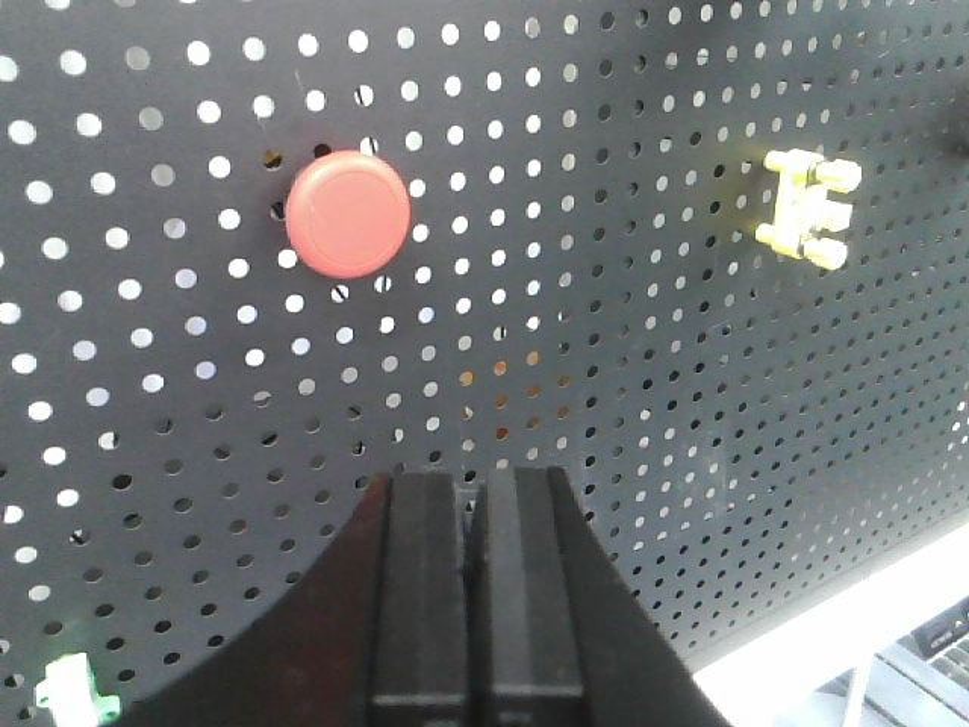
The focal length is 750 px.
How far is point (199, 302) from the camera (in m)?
0.23
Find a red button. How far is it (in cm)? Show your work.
Position in the image: (348, 205)
Endpoints: (348, 152), (348, 277)
Size in the image = 277 - 152 = 125 px
True size: about 3.7 cm
Distance = focal length * true size / size in the image = 750 * 3.7 / 125 = 22.2 cm
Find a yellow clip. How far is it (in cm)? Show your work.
Position in the image: (806, 211)
Endpoints: (796, 258), (816, 153)
Size in the image = sqrt((816 - 796)^2 + (258 - 153)^2) = 107 px
True size: about 4.4 cm
Distance = focal length * true size / size in the image = 750 * 4.4 / 107 = 30.8 cm
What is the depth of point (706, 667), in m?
0.46
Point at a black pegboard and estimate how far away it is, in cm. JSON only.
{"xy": [751, 412], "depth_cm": 39.3}
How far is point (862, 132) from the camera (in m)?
0.36
